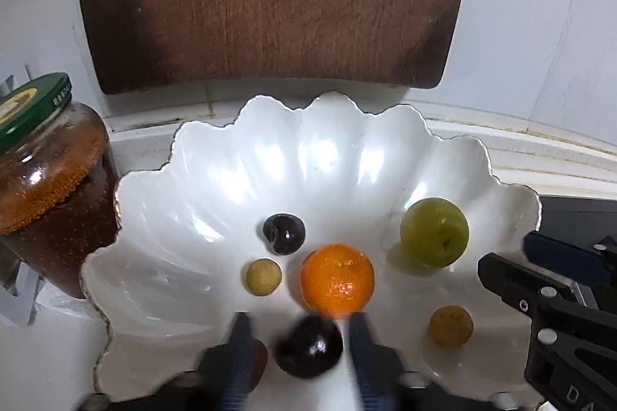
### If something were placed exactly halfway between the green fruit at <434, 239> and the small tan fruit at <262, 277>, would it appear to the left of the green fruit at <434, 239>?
yes

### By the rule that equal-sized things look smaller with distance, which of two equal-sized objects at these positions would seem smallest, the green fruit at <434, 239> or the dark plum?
the green fruit

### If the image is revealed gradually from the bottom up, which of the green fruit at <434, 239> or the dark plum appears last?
the green fruit

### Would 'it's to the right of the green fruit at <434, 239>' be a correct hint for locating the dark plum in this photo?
no

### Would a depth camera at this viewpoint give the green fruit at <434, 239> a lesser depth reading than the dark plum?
no

